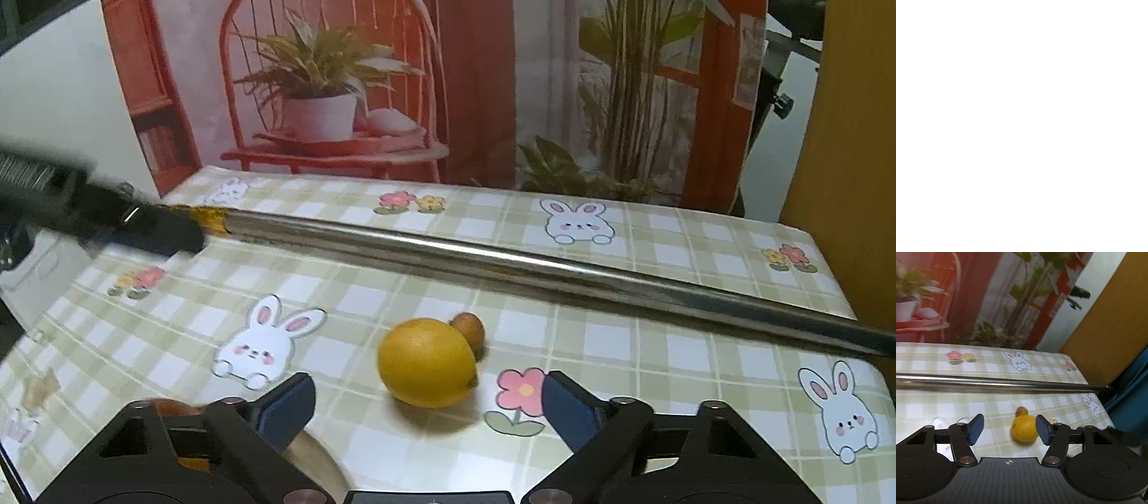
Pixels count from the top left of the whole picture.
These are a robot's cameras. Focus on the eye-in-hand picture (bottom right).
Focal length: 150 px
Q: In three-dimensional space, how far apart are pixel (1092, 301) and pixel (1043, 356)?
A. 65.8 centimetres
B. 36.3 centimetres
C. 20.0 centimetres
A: A
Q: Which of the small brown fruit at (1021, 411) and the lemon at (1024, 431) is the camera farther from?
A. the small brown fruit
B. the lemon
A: A
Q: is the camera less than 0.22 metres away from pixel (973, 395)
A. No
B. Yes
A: A
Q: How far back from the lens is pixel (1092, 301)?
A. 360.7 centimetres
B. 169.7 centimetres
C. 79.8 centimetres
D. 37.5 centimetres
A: C
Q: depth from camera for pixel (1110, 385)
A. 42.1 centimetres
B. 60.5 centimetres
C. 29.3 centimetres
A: B
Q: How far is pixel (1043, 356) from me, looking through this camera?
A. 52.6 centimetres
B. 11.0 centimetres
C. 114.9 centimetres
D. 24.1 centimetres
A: A
